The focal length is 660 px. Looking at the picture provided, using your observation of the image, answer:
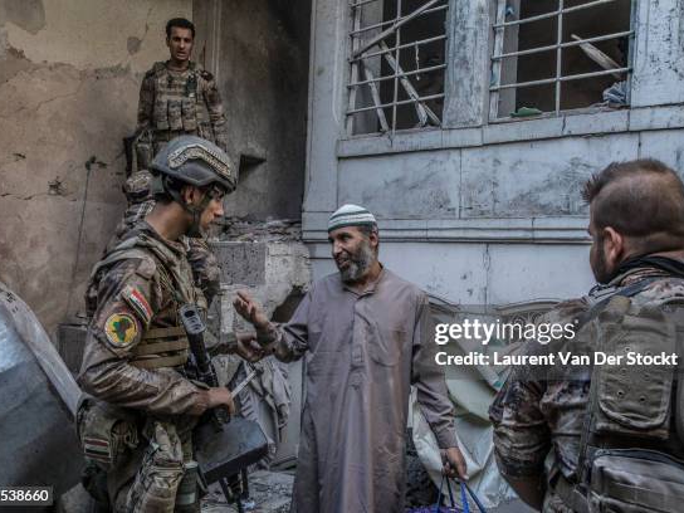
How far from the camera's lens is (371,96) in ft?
22.9

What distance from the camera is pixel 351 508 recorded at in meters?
3.35

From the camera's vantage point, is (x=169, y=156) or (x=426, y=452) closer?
(x=169, y=156)

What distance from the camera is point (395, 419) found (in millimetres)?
3567

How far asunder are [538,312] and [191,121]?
3795 millimetres

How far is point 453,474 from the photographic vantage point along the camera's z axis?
11.2 ft

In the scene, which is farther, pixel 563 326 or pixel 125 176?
pixel 125 176

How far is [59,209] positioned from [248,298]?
14.4 ft

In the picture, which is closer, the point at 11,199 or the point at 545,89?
the point at 11,199

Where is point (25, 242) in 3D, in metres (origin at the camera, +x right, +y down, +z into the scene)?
(-3.08, -0.14, 6.51)

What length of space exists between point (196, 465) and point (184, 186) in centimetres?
112

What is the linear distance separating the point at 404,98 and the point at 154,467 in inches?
266

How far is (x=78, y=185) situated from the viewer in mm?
6924

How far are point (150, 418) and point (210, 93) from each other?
4.83 meters

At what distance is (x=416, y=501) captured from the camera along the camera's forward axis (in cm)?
490

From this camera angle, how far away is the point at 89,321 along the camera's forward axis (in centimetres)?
260

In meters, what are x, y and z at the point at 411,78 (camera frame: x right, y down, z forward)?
(0.91, -2.31, 8.60)

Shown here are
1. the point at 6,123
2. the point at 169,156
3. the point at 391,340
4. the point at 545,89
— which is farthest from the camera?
the point at 545,89

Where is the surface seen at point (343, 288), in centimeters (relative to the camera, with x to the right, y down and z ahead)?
(1, 19, 386)

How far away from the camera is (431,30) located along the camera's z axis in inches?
349

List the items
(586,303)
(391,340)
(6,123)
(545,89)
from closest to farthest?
(586,303)
(391,340)
(6,123)
(545,89)

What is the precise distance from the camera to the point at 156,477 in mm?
2492

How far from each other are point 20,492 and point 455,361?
127 inches
